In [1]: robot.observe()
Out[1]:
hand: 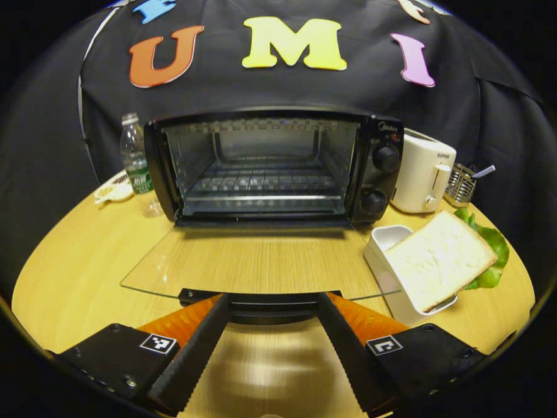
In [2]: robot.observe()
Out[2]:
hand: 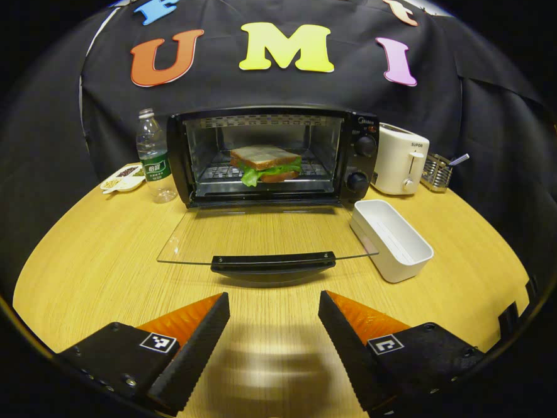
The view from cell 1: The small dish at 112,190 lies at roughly 39 centimetres from the camera.
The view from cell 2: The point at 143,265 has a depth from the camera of 23 centimetres.
